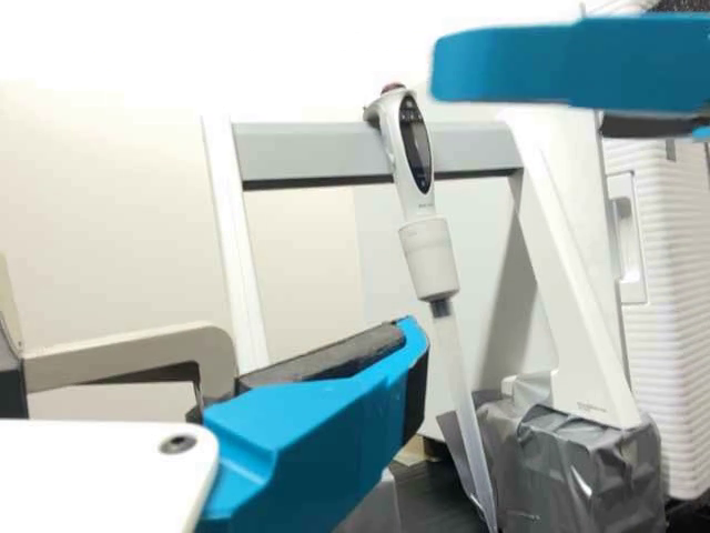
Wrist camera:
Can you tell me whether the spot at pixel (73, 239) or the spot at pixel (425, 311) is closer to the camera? The spot at pixel (425, 311) is closest.
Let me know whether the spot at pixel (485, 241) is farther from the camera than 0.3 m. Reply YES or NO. YES
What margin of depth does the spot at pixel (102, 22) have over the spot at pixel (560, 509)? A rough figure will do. Depth difference is 0.56 m.
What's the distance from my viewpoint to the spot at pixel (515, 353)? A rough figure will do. Close to 0.49 m.
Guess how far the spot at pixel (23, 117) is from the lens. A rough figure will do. It's about 0.88 m away.
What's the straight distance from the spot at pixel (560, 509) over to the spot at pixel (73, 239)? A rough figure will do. My estimate is 0.87 m.
